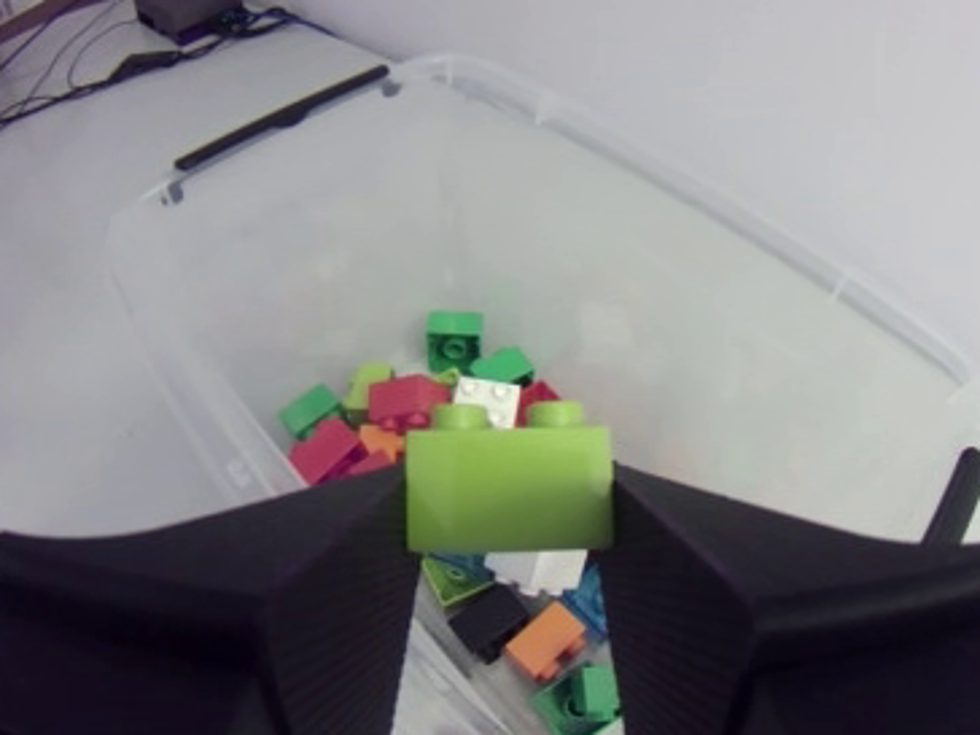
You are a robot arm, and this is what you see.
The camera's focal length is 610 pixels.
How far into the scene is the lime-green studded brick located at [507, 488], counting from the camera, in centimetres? 9
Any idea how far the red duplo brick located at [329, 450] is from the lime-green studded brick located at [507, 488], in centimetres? 20
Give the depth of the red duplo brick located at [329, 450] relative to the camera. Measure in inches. 10
